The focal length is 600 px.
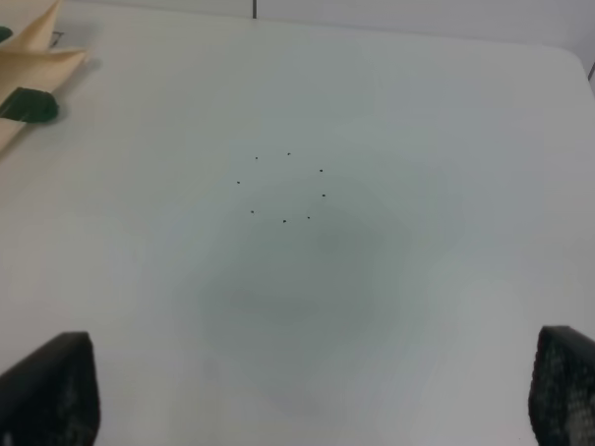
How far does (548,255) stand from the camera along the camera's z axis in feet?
1.585

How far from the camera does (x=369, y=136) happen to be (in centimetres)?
57.2

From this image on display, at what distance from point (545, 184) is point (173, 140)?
33.8 centimetres

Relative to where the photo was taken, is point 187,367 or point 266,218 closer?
point 187,367

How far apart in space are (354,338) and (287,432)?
0.083 m

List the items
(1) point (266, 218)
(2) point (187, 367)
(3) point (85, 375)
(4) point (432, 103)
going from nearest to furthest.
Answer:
(3) point (85, 375) → (2) point (187, 367) → (1) point (266, 218) → (4) point (432, 103)

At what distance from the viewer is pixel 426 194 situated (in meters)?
0.524

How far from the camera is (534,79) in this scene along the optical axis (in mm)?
642

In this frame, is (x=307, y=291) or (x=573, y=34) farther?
(x=573, y=34)

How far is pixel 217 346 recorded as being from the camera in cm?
41.9

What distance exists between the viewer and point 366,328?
1.417 feet

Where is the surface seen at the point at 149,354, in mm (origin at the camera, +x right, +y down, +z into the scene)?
(-101, 90, 413)

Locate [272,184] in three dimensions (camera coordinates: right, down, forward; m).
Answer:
(-0.022, -0.034, 0.525)

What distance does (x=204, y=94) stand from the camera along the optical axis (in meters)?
0.604

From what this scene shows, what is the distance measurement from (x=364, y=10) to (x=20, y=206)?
1.402ft

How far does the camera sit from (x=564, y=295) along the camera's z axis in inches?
18.06

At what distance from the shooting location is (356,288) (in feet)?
1.492

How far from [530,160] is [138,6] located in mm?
474

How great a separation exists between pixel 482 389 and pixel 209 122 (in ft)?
1.117

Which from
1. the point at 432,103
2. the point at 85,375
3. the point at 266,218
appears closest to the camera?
the point at 85,375

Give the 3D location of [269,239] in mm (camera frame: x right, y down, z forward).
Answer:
(-22, 13, 483)

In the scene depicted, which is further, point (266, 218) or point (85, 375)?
point (266, 218)

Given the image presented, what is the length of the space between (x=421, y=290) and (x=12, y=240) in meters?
0.321
